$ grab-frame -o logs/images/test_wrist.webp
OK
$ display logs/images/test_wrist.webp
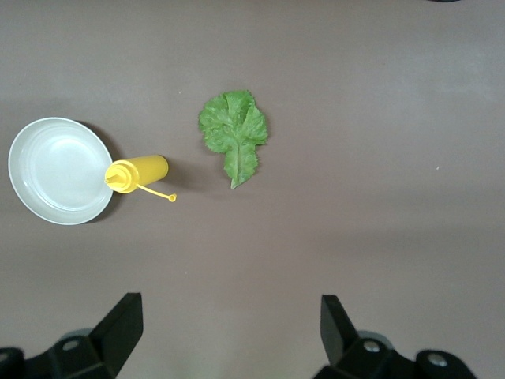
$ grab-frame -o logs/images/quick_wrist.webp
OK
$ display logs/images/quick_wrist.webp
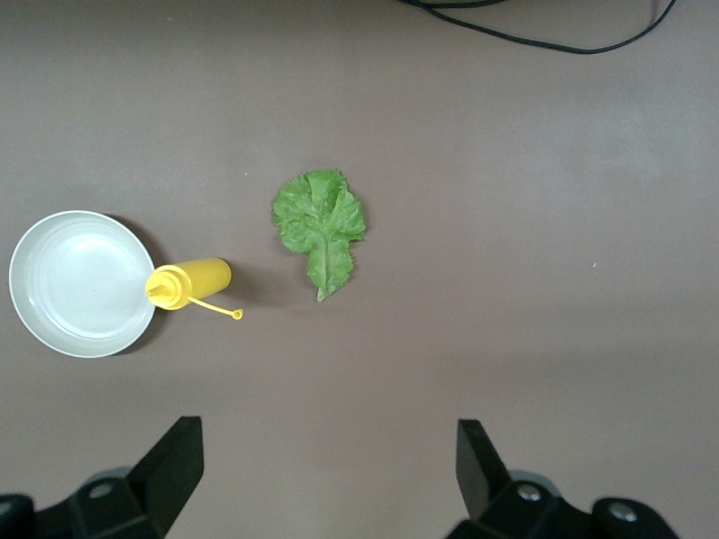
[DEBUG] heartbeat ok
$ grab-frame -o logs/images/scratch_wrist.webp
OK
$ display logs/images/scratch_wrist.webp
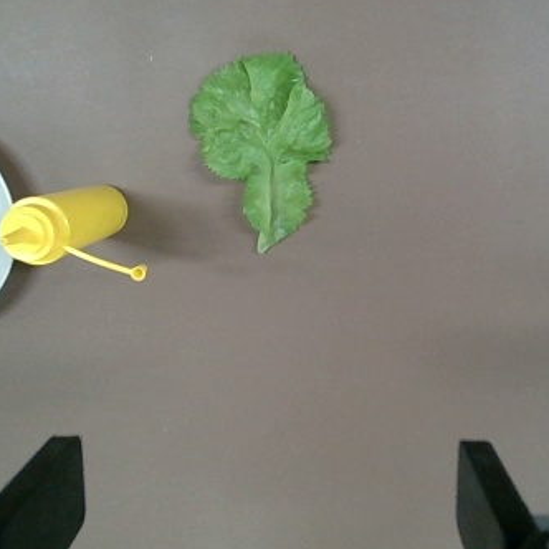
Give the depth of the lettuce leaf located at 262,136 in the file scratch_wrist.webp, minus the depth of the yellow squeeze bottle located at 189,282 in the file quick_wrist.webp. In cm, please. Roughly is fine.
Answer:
10 cm
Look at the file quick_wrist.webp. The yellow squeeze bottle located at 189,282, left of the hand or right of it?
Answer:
left
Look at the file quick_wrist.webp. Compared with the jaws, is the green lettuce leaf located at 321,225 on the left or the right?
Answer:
left
